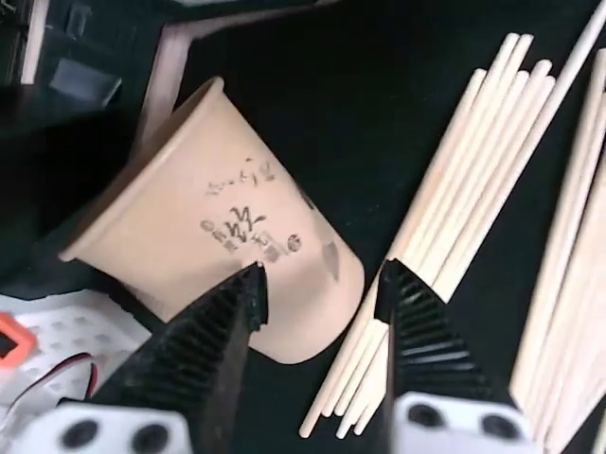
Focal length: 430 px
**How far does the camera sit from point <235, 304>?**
~11.5cm.

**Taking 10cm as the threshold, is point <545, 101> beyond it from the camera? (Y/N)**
Y.

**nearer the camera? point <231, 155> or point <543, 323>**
Point <231, 155>.

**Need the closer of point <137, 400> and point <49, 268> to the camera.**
Point <137, 400>.

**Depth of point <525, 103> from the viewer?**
~18.0cm.

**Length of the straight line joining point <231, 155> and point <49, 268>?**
~10.6cm.

